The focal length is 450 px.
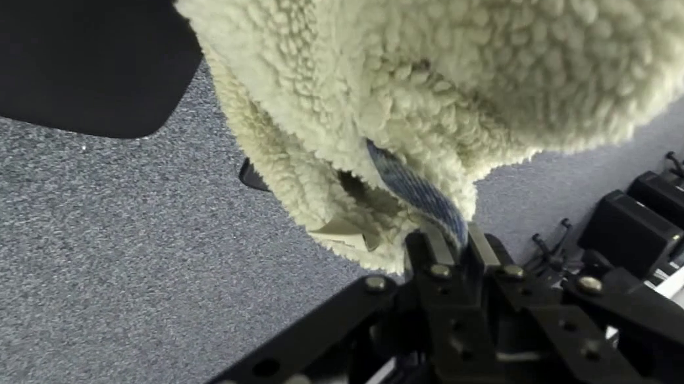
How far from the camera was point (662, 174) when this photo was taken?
399.0 centimetres

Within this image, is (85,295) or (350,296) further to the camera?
(85,295)

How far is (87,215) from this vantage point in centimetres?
132.1

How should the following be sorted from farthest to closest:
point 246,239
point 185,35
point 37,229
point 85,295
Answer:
1. point 246,239
2. point 85,295
3. point 37,229
4. point 185,35

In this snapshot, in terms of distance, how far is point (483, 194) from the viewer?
8.165 feet

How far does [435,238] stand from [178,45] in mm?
676

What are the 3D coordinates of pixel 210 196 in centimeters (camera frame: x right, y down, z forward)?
(-43.1, 1.4, 150.7)

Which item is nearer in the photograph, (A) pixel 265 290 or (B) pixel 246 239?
(B) pixel 246 239

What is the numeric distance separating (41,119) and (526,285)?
0.756 metres

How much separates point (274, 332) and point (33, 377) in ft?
3.118

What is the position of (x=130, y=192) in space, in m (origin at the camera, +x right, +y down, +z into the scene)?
(-0.617, 0.001, 1.348)

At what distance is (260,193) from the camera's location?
5.283ft

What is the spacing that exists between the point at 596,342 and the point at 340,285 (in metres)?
2.212

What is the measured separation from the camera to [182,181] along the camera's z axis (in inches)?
55.85

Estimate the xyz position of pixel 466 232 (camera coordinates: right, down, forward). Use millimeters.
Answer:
(41, 13, 148)

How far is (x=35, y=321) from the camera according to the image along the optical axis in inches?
56.78

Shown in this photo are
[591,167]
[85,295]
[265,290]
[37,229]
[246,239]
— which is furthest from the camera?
[591,167]

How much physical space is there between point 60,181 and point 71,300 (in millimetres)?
458

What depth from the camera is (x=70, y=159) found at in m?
1.203

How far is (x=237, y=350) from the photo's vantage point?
211.0cm

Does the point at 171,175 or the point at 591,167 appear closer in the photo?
the point at 171,175

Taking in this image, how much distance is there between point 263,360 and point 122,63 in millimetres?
704

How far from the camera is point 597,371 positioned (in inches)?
3.13
